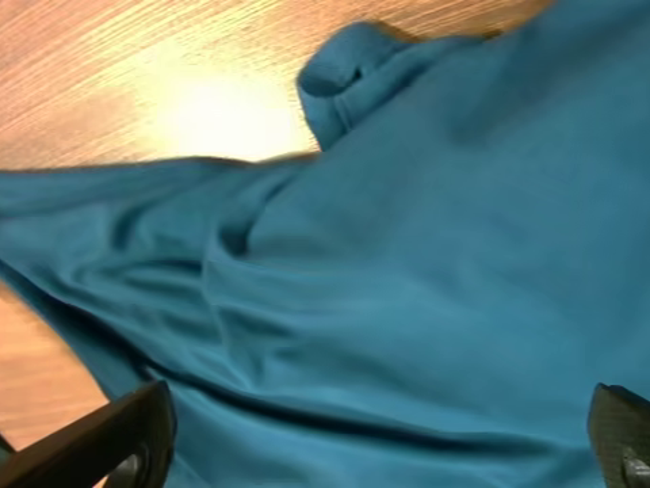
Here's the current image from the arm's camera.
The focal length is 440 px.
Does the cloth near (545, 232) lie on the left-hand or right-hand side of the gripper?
right
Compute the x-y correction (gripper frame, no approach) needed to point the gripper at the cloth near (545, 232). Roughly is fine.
93 millimetres to the right, 35 millimetres down
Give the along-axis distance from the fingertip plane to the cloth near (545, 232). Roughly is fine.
about 176 millimetres
